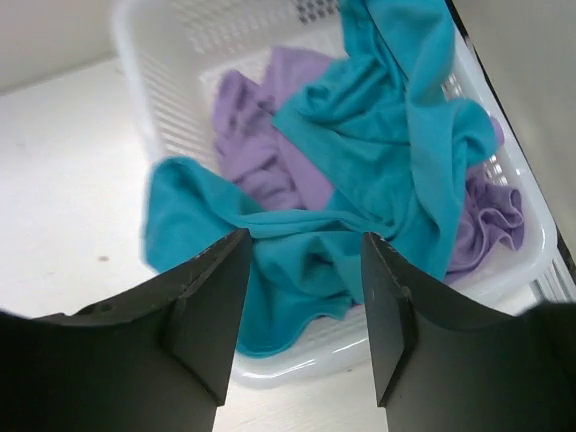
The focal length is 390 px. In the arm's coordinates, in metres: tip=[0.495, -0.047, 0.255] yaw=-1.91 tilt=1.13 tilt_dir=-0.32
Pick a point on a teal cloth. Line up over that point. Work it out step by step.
Teal cloth: pixel (376, 126)
Going straight down, the gripper lands at: (323, 268)
Gap right in the image ≈ 0.045 m
Gap up in the image ≈ 0.121 m
Image right, in the arm's axes = (cos(yaw), sin(yaw)) = (cos(-1.91), sin(-1.91)) = (-0.333, -0.943)
Image up, in the arm's axes = (-sin(yaw), cos(yaw)) = (0.943, -0.333)
Move = gap right × image right + gap up × image up = 0.045 × (-0.333, -0.943) + 0.121 × (0.943, -0.333) = (0.099, -0.083) m
Goal = tip + move = (0.495, -0.047) + (0.099, -0.083) = (0.594, -0.130) m
Length of the move = √(0.099² + (-0.083)²) = 0.129 m
Lined up already (within 0.02 m)? 0.129 ≥ 0.02, so no
